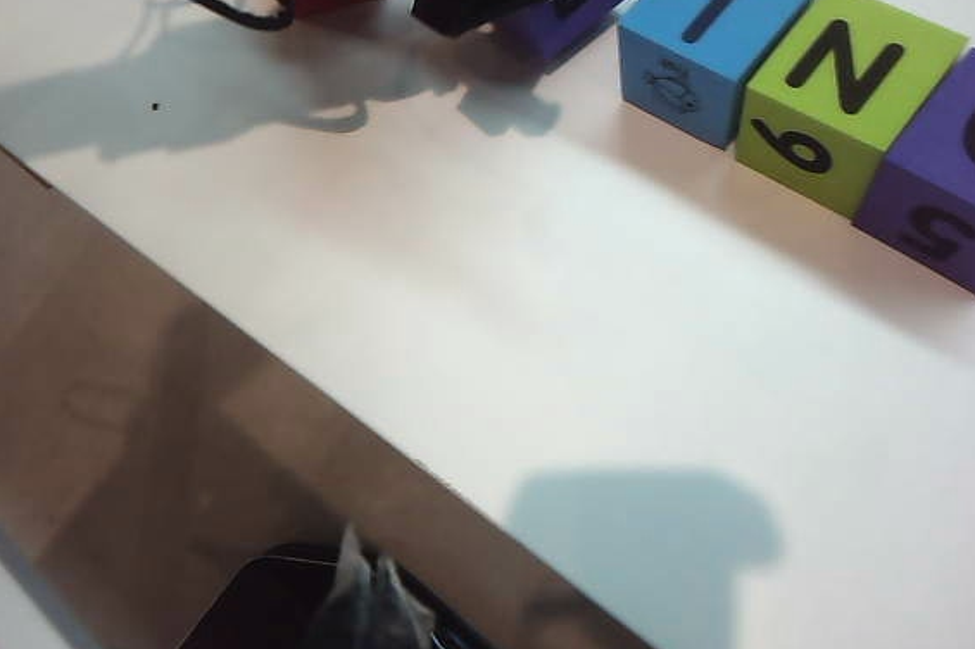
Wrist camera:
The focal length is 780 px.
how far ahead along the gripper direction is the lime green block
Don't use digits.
Nineteen centimetres.

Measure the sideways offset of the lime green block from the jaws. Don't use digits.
Thirteen centimetres to the right.

